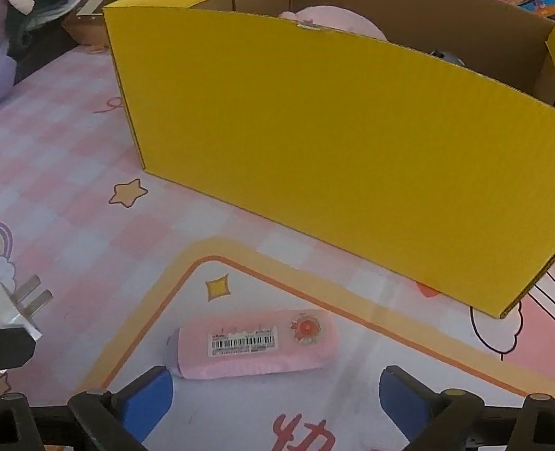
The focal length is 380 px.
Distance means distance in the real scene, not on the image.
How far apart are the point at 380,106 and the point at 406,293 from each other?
0.330ft

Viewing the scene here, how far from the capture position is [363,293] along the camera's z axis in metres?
0.193

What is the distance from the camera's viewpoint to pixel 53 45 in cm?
41.1

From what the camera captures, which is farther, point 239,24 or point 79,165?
point 79,165

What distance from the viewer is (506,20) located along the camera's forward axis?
241 mm

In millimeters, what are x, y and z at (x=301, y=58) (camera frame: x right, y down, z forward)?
(9, -64, 140)

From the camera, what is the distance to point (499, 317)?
0.593 feet

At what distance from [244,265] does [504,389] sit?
0.150 meters

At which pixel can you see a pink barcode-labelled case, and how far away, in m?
(258,347), 0.154 m

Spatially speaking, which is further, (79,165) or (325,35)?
(79,165)

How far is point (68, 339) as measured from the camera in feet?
0.566

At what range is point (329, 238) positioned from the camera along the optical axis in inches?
8.18

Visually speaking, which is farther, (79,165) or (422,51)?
(422,51)

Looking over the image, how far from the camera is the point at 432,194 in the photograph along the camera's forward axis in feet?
0.505

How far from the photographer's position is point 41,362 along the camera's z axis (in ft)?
0.535

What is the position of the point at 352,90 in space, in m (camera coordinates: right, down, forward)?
(0.028, -0.052, 0.139)

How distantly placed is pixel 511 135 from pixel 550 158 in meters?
0.017

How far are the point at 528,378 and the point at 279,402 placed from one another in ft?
0.426
